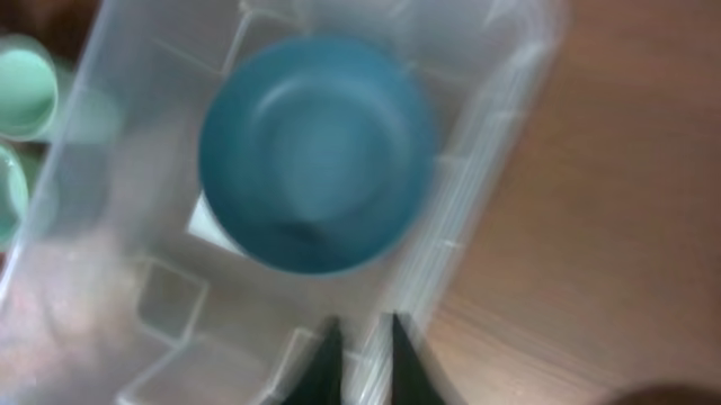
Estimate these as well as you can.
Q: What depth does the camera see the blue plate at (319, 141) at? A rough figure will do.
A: 35 centimetres
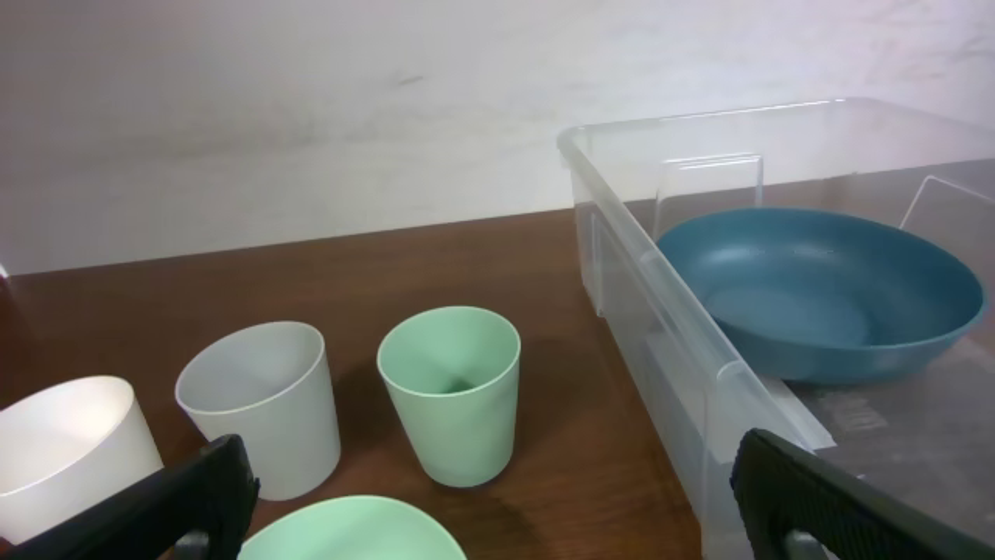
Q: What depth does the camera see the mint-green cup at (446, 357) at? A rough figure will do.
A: 32 centimetres
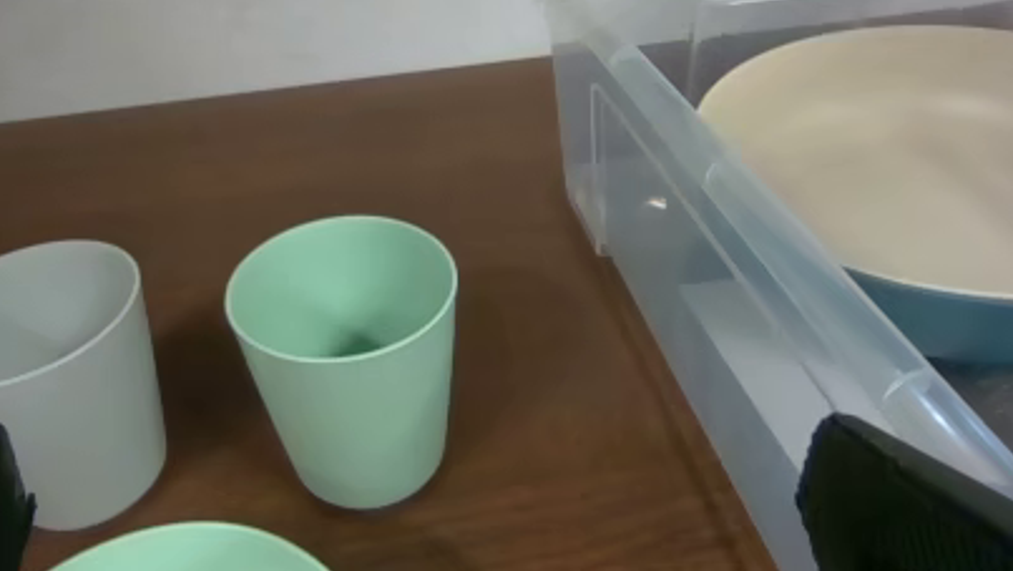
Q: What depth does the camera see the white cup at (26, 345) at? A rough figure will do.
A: 31 centimetres
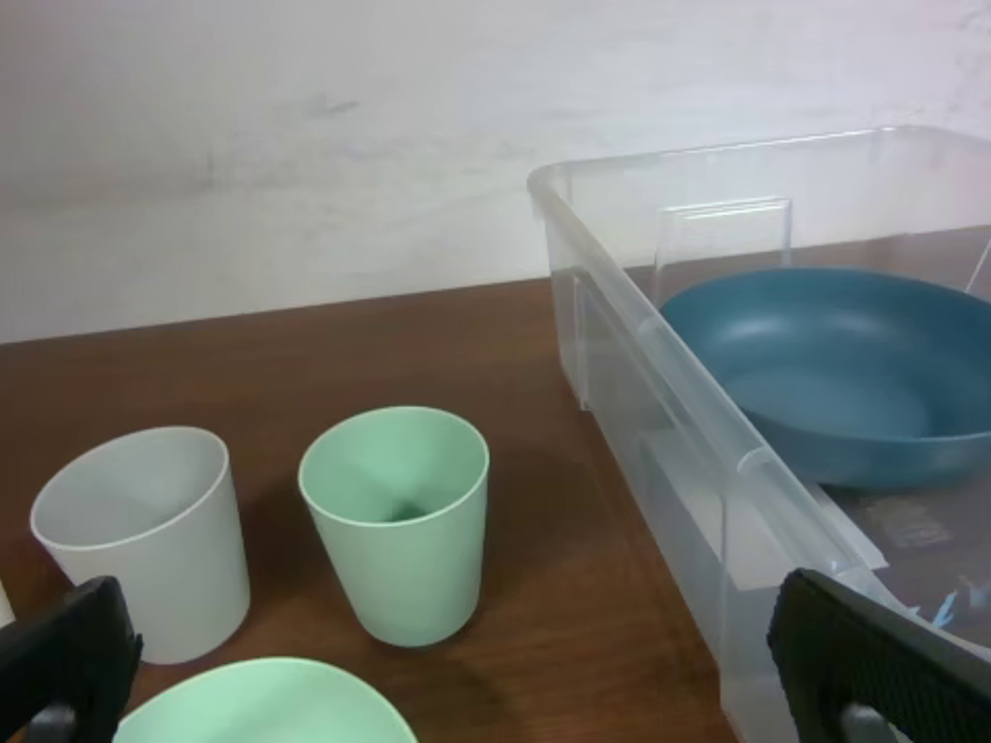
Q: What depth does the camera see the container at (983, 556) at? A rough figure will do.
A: 30 centimetres
